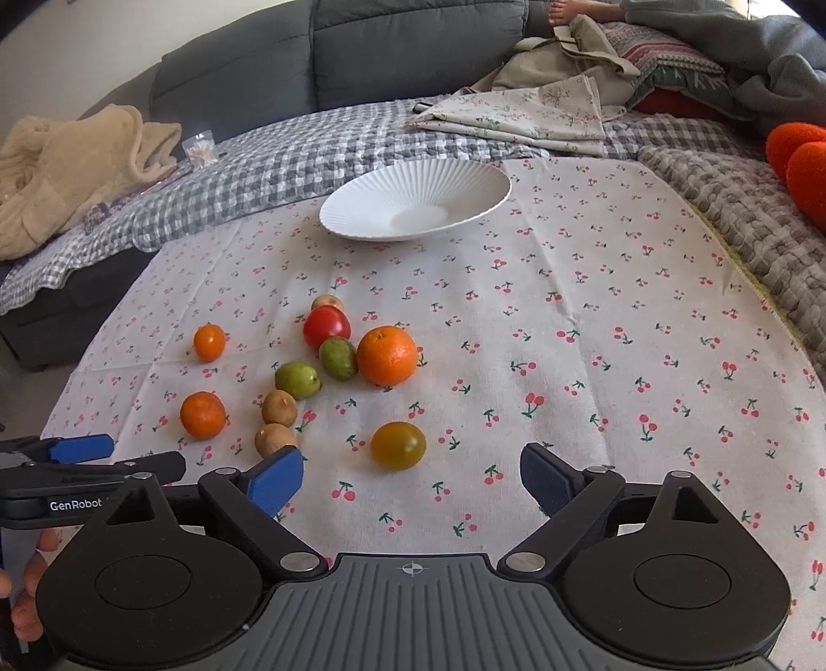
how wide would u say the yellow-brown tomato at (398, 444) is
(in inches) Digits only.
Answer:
1.3
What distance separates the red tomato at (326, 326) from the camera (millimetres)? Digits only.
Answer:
291
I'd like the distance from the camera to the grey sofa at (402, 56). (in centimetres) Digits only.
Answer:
75.7
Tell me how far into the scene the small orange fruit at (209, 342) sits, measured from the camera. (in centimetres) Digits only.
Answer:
31.6
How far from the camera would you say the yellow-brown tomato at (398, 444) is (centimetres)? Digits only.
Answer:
21.3
